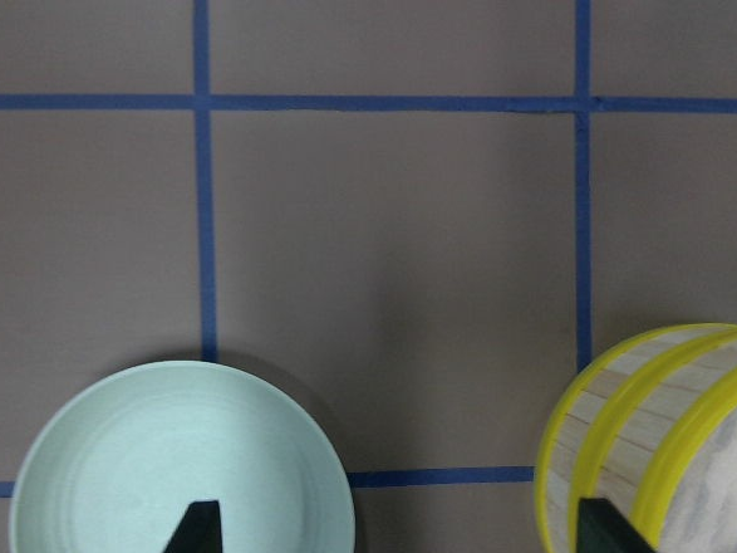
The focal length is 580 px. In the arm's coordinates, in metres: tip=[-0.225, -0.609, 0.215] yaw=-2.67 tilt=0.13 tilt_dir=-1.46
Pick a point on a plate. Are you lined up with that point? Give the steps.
Plate: at (163, 436)
Where the gripper would land: (355, 397)
Offset right in the image ≈ -0.121 m
Offset up in the image ≈ -0.021 m
Image right, in the arm's axes = (cos(yaw), sin(yaw)) = (cos(-2.67), sin(-2.67)) = (-0.891, -0.454)
Image up, in the arm's axes = (-sin(yaw), cos(yaw)) = (0.454, -0.891)
Move = offset right × image right + offset up × image up = -0.121 × (-0.891, -0.454) + (-0.021) × (0.454, -0.891) = (0.098, 0.074) m
Goal = tip + move = (-0.225, -0.609) + (0.098, 0.074) = (-0.127, -0.535) m
Length of the move = √(0.098² + 0.074²) = 0.123 m
Lined up (within 0.02 m)? 0.123 ≥ 0.02, so no
